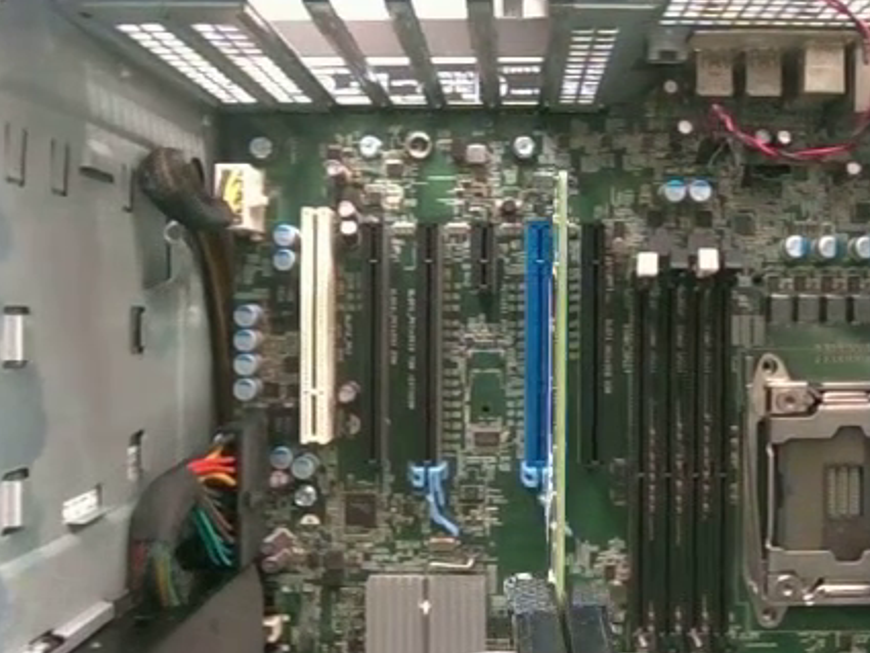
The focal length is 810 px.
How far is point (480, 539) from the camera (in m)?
0.307
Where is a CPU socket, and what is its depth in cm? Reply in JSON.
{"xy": [850, 525], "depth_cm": 30.4}
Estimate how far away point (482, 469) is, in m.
0.307
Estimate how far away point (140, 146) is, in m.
0.249
